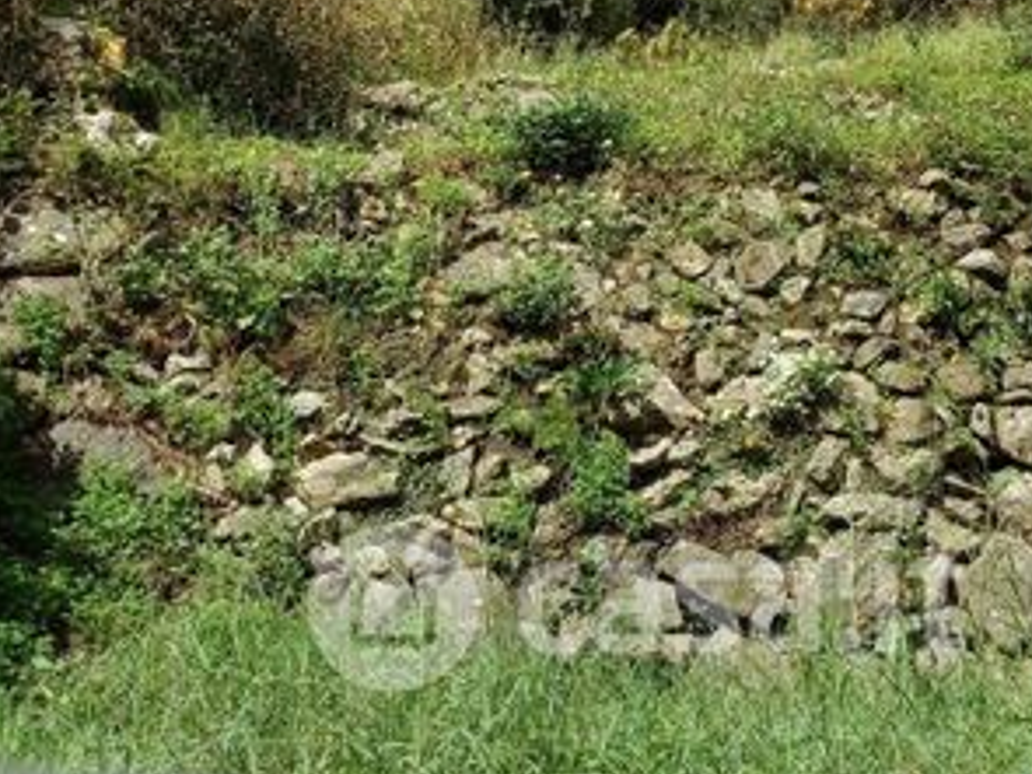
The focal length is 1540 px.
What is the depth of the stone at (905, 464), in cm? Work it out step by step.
Endpoints: (869, 460), (942, 460)
Real size: about 29.2 cm
Size in pixels = 942 - 869 = 73 px
Distance from the camera = focal length * real size / size in pixels = 1540 * 29.2 / 73 = 616.0 cm
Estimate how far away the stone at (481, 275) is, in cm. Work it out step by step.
Endpoints: (444, 289), (518, 252)
Real size: about 37.2 cm
Size in pixels = sqrt((518 - 444)^2 + (289 - 252)^2) = 83 px
Distance from the camera = focal length * real size / size in pixels = 1540 * 37.2 / 83 = 690.2 cm
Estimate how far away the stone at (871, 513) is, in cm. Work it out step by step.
Endpoints: (821, 504), (922, 519)
Real size: about 39.7 cm
Size in pixels = sqrt((922 - 821)^2 + (519 - 504)^2) = 102 px
Distance from the camera = focal length * real size / size in pixels = 1540 * 39.7 / 102 = 599.4 cm
